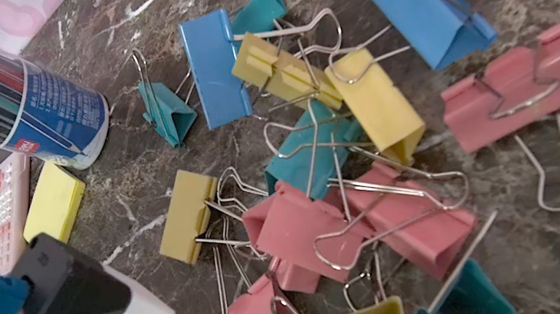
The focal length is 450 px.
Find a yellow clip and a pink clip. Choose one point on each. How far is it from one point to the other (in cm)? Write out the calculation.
Yellow clip: at (194, 187), depth ~ 27.0 cm
Pink clip: at (525, 85), depth ~ 15.7 cm
Difference across the image ~ 13.2 cm
Depth difference = 27.0 - 15.7 = 11.3 cm
Distance = sqrt(difference across the image**2 + depth difference**2) = sqrt(13.2**2 + 11.3**2) = 17.4 cm
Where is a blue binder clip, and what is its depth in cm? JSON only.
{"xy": [207, 32], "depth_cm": 22.6}
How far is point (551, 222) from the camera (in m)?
0.162
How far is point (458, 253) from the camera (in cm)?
18.0
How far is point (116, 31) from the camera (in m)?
0.395
